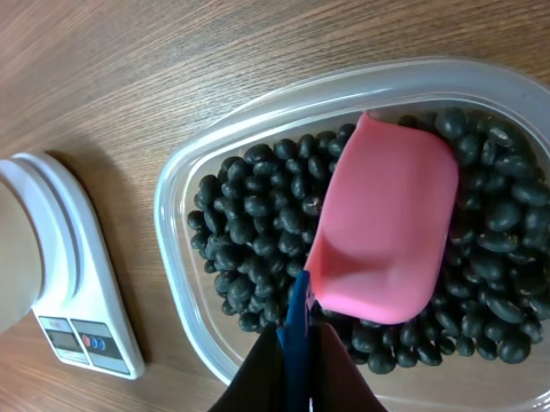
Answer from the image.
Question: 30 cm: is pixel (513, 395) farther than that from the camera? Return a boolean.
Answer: false

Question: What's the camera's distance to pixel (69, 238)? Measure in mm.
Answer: 314 mm

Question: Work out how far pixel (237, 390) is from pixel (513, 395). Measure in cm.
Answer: 17.1 cm

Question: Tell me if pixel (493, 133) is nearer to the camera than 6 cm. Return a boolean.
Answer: false

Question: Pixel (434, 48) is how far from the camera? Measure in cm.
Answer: 15.4 cm

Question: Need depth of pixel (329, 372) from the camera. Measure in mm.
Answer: 67 mm

